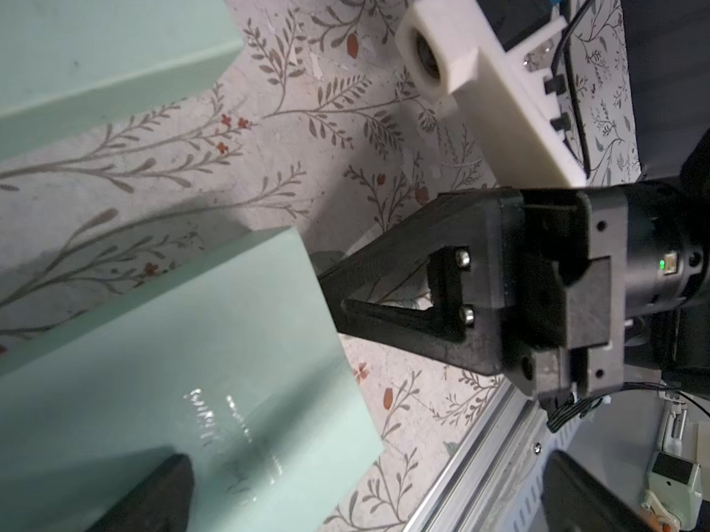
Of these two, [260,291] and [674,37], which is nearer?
[260,291]

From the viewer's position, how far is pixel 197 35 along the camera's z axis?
0.096 m

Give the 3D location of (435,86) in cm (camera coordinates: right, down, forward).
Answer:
(3.0, -6.3, 13.3)

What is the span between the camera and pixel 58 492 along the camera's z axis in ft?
0.260

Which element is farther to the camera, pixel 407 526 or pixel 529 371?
pixel 407 526

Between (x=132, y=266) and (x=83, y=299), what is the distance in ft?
0.052

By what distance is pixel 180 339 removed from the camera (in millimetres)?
94

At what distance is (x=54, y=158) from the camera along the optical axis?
0.107m

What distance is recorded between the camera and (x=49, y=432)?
78 mm

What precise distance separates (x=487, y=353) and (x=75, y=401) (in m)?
0.121

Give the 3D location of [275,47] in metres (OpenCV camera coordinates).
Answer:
(-0.033, -0.085, 0.149)

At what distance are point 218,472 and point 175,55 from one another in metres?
0.106

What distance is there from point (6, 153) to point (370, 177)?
5.22 inches

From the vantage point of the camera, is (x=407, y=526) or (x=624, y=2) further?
(x=624, y=2)

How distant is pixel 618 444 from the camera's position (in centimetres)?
44.4

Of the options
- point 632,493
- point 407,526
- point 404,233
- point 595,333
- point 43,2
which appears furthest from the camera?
point 632,493

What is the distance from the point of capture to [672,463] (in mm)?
527

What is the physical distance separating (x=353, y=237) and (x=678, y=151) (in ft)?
1.813

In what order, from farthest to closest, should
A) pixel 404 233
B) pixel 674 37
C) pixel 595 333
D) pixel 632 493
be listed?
pixel 632 493, pixel 674 37, pixel 404 233, pixel 595 333

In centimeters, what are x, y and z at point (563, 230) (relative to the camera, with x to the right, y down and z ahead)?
(6.5, -1.0, 10.9)

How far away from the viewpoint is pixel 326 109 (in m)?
0.165

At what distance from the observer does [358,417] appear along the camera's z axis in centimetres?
12.9

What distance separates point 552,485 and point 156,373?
0.103m
